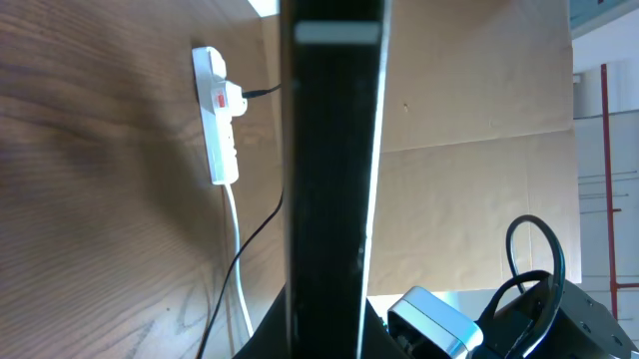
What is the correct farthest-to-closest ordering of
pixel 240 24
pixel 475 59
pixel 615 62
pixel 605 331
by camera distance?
pixel 615 62, pixel 475 59, pixel 240 24, pixel 605 331

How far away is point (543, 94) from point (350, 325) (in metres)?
0.996

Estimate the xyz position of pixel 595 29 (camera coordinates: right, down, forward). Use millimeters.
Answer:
(2354, -1305, 2769)

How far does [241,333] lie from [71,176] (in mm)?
405

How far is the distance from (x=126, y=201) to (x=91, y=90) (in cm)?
10.6

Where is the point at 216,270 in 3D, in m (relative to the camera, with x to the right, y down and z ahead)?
(-0.160, 0.136, 0.487)

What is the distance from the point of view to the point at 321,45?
41 mm

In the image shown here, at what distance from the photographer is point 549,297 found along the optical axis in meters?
0.202

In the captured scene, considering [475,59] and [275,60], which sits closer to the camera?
[475,59]

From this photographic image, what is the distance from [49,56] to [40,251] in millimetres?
148

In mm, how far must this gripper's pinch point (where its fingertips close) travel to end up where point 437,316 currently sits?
91

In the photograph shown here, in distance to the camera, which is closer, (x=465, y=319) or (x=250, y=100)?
(x=465, y=319)

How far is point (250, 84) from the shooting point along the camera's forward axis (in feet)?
2.514

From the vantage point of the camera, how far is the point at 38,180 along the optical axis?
22.8 centimetres

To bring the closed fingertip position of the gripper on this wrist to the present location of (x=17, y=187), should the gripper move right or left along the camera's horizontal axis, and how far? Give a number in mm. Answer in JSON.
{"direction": "left", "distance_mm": 202}

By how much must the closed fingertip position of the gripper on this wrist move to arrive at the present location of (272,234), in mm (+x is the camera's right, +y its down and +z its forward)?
(-125, 102, 717)

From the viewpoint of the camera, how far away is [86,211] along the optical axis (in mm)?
266

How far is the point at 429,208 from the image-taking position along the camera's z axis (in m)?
0.924

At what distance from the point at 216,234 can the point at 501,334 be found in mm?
406

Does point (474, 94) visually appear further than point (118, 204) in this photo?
Yes

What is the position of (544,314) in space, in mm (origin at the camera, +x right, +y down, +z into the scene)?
(135, 82, 196)

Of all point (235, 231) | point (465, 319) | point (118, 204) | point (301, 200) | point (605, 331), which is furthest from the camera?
point (235, 231)

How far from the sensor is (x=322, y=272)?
0.174 ft

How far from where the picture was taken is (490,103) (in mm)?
858

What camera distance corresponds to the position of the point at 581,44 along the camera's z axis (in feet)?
9.612

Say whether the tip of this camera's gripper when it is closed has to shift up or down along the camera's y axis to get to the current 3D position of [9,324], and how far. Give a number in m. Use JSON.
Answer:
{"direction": "down", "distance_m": 0.056}

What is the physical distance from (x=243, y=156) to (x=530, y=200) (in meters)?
0.765
